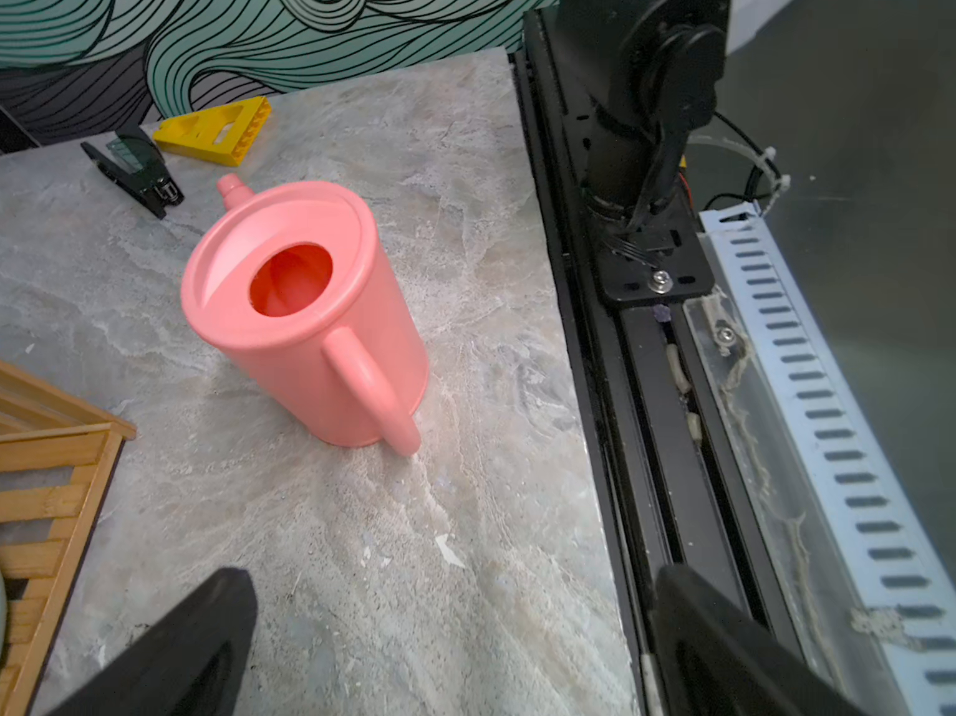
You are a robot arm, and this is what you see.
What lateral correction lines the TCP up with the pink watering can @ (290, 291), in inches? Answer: Left 3.1 inches.
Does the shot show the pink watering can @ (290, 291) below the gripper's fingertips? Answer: No.
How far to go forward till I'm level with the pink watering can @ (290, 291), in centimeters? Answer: 13.4 centimeters.
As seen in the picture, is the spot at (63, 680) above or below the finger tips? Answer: Below.
